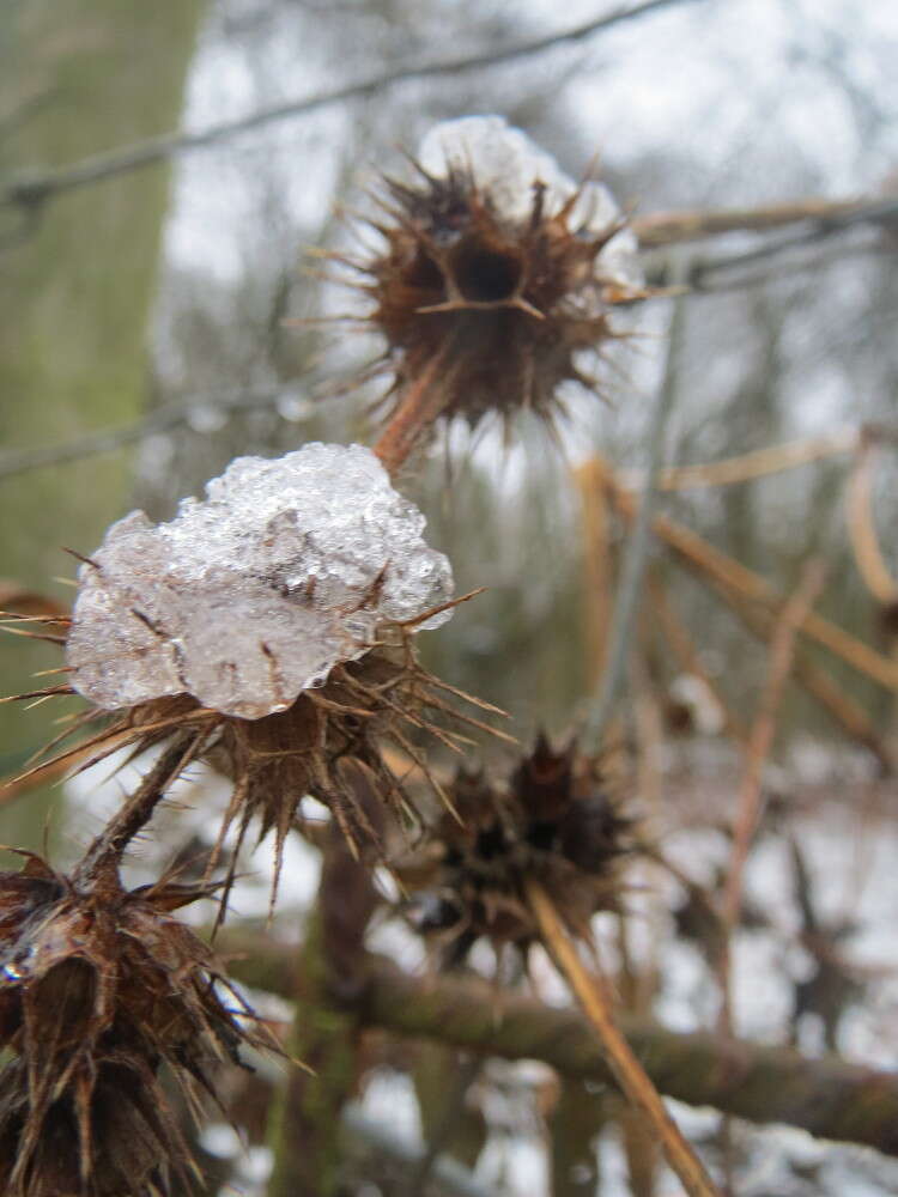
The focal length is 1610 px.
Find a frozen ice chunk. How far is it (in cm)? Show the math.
Location: (254, 583)
Edges: (71, 655), (423, 522)
Size in the image = sqrt((423 - 71)^2 + (655 - 522)^2) = 376 px
Physical size ≈ 2.2 cm
Depth = focal length * physical size / size in the image = 1610 * 2.2 / 376 = 9.4 cm
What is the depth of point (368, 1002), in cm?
16.4
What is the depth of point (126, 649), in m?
0.094
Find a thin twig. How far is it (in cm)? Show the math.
Location: (637, 539)
Edges: (598, 743), (684, 266)
Size in the image = sqrt((684 - 598)^2 + (743 - 266)^2) = 485 px
Physical size ≈ 4.8 cm
Depth = focal length * physical size / size in the image = 1610 * 4.8 / 485 = 15.9 cm
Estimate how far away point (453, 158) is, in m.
0.119
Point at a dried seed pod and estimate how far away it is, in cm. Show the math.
Location: (495, 274)
Edges: (483, 116), (507, 418)
Size in the image = sqrt((507 - 483)^2 + (418 - 116)^2) = 303 px
Physical size ≈ 2.2 cm
Depth = focal length * physical size / size in the image = 1610 * 2.2 / 303 = 11.7 cm
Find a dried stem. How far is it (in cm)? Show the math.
Location: (758, 763)
Edges: (722, 1028), (812, 561)
Size in the image = sqrt((812 - 722)^2 + (1028 - 561)^2) = 476 px
Physical size ≈ 5.9 cm
Depth = focal length * physical size / size in the image = 1610 * 5.9 / 476 = 20.0 cm
